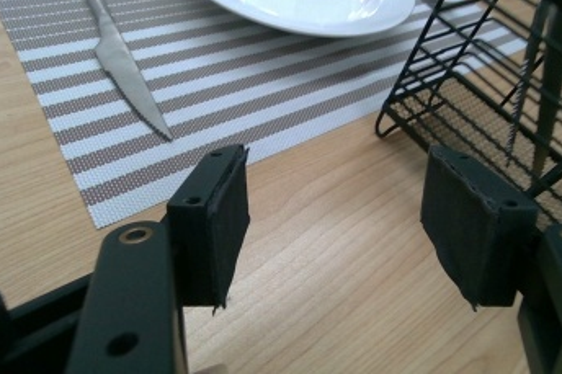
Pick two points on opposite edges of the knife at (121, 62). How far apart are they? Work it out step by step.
Real size: about 1.9 cm
Edges: (107, 69), (132, 57)
Apparent size = sqrt((132 - 107)^2 + (69 - 57)^2) = 28 px
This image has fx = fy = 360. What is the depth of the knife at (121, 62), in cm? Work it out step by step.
Distance from the camera = focal length * real size / apparent size = 360 * 1.9 / 28 = 24.4 cm
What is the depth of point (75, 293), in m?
0.066
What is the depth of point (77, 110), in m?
0.213
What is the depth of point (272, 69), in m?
0.272
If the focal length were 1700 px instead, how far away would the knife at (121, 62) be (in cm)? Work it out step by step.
Distance from the camera = focal length * real size / apparent size = 1700 * 1.9 / 28 = 115.4 cm
